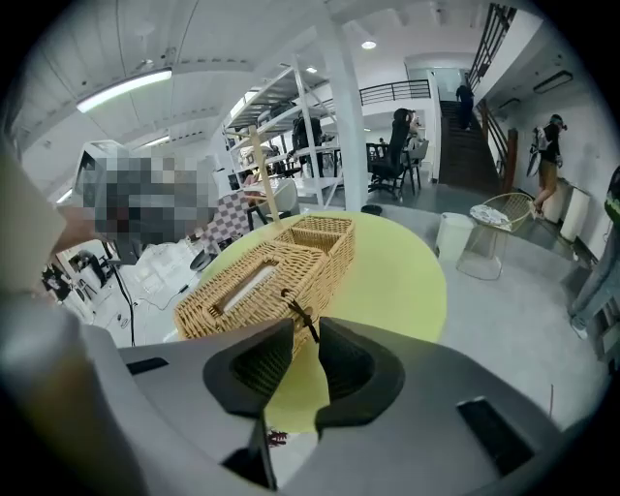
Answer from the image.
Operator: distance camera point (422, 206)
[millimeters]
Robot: It's roughly 1453 mm from the lens.
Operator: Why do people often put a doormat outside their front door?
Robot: It lets people wipe dirt and water off their shoes before coming inside.
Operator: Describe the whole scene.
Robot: A gripper with dark jaws points toward a wicker box on a round yellow-green table in a large white indoor space. Several people, chairs and a staircase with railings are in the background. Part of the view on the left is pixelated.
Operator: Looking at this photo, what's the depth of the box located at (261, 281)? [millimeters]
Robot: About 161 mm.
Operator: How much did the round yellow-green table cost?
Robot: Can't tell from the photo.
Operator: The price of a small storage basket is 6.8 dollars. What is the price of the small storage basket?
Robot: The small storage basket costs 6.8 dollars.
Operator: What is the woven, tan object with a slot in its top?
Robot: It is a wicker tissue box.
